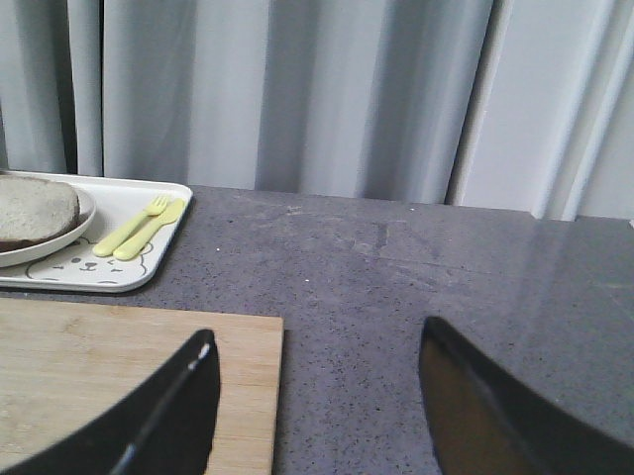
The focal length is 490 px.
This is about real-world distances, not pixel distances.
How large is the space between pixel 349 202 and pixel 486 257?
8.65 inches

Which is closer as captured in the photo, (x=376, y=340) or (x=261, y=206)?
(x=376, y=340)

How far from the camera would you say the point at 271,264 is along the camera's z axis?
55.4 centimetres

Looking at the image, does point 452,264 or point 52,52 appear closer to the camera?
point 452,264

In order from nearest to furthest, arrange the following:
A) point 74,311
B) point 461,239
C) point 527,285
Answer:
1. point 74,311
2. point 527,285
3. point 461,239

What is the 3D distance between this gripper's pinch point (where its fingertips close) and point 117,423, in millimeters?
53

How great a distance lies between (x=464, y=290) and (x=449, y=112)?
29.6cm

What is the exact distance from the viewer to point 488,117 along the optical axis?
70.7cm

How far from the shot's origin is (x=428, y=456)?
0.342 metres

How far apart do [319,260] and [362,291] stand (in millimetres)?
74

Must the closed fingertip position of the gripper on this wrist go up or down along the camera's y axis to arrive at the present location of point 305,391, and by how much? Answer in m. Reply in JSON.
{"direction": "down", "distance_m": 0.098}

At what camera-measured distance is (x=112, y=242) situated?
543mm

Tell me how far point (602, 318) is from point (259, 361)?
374 mm

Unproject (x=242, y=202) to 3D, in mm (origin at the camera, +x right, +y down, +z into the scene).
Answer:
(-104, -34, 706)

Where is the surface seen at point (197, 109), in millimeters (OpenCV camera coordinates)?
(-173, -174, 730)

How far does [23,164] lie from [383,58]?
0.552m

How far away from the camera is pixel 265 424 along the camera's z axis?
1.093 feet

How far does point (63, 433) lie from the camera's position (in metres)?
0.313

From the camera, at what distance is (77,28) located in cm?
65.0

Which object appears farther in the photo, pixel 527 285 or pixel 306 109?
pixel 306 109

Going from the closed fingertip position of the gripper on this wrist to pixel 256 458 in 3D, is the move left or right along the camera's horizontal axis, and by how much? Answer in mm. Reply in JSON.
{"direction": "left", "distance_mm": 39}

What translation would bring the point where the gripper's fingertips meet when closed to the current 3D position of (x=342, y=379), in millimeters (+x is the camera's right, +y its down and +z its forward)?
(20, 94, 284)

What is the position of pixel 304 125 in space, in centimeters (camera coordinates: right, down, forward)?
(-1.4, -15.2, 73.2)

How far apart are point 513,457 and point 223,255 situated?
51.5cm

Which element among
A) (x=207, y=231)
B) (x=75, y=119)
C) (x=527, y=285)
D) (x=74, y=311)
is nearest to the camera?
(x=74, y=311)

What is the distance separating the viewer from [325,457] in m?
0.333

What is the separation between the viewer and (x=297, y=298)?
50.0 cm
